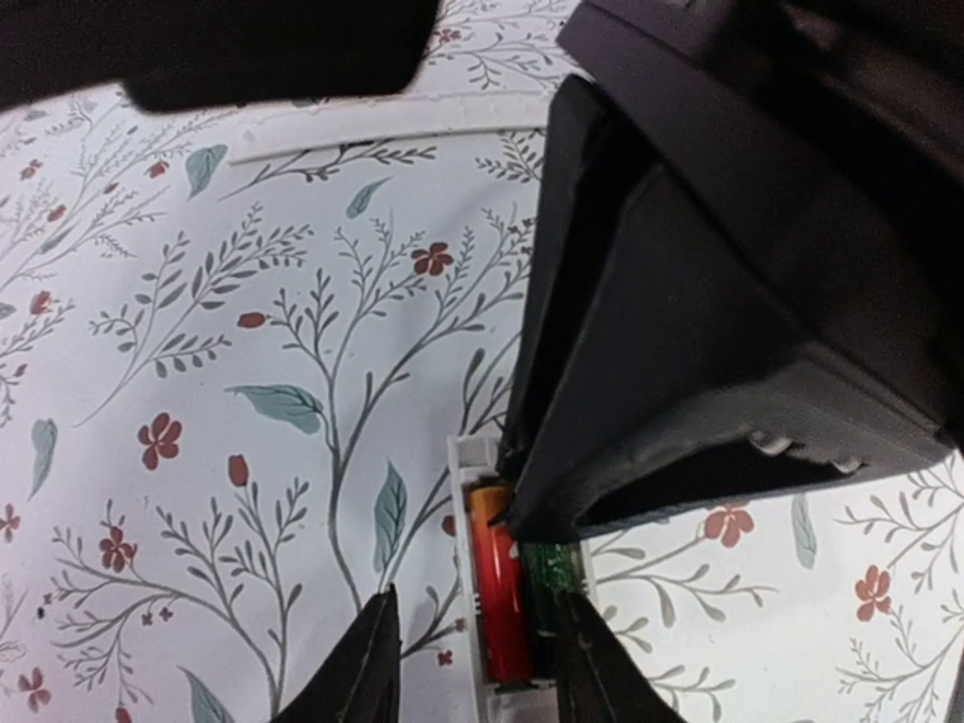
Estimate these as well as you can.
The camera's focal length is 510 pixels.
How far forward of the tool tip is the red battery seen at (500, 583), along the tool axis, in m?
About 0.008 meters

